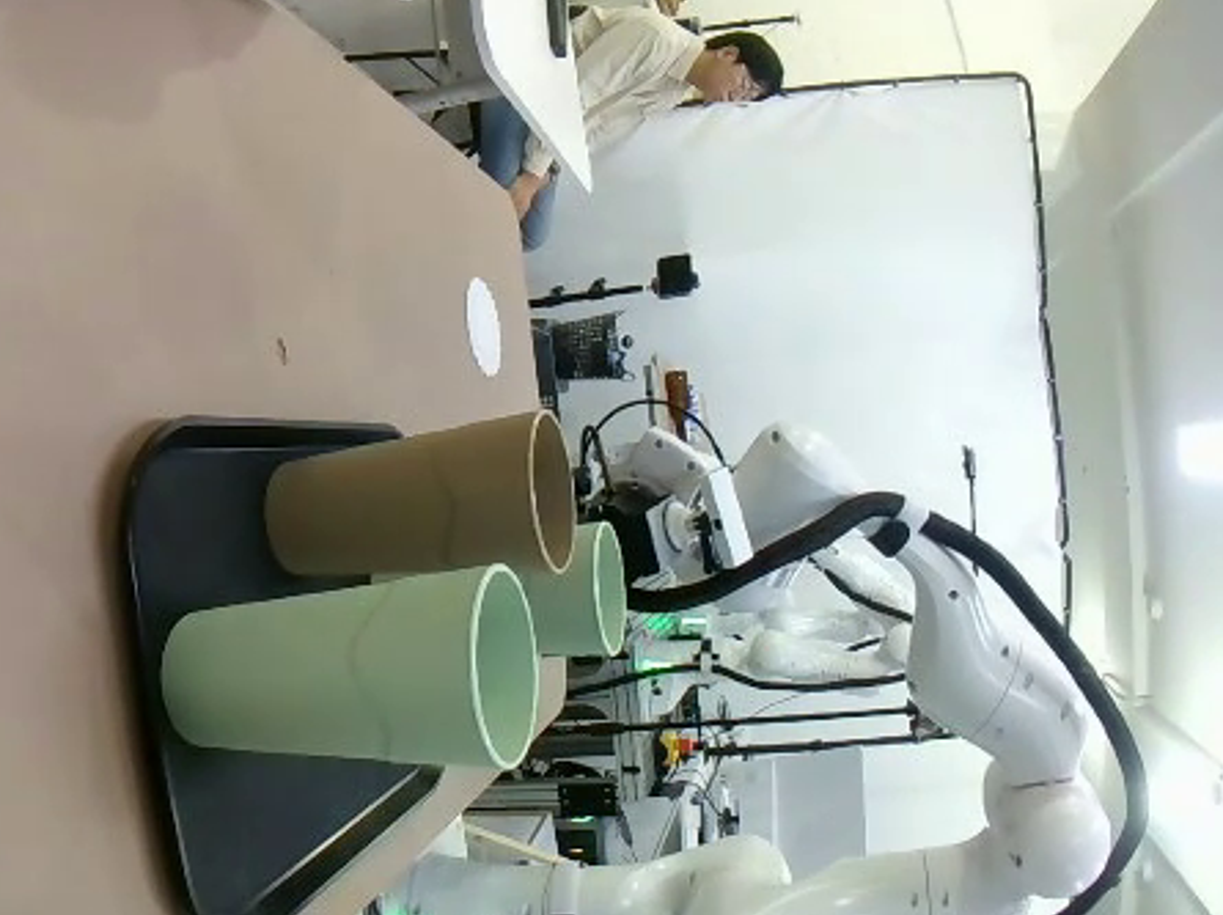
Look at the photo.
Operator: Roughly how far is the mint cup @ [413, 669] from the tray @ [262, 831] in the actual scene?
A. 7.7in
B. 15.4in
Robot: A
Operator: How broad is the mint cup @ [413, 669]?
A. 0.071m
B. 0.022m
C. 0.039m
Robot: A
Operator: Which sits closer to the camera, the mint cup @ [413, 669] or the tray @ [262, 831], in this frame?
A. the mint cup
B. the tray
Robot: A
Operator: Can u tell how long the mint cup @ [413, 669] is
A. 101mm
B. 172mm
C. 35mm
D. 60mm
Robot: B
